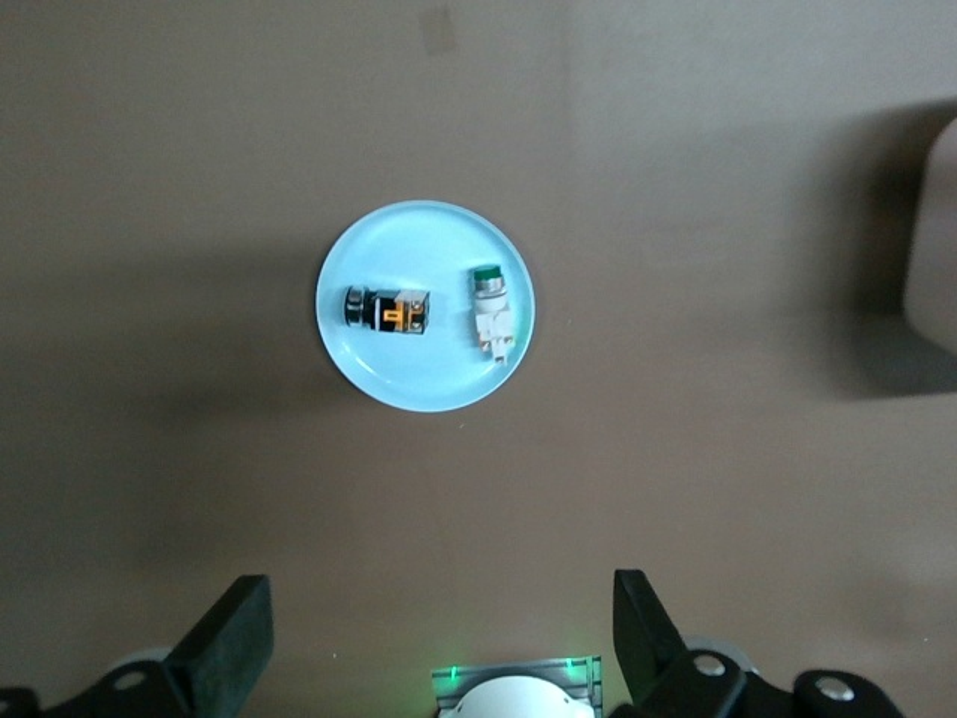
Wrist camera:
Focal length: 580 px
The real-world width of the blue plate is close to 18.6 centimeters.
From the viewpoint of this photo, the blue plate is 48.7 centimeters away.
